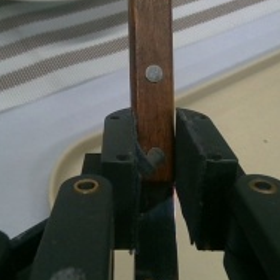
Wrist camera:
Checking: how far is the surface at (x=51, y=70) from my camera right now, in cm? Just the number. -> 21.1
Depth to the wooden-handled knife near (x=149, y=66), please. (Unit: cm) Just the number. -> 10.3
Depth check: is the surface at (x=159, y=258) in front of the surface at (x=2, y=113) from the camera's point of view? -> Yes.
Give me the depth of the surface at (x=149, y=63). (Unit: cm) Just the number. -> 10.3
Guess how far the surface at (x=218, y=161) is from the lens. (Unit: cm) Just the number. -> 7.5
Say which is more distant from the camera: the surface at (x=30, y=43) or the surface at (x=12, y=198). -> surface at (x=30, y=43)
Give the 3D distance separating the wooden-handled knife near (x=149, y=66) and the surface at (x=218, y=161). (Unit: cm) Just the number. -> 4.2
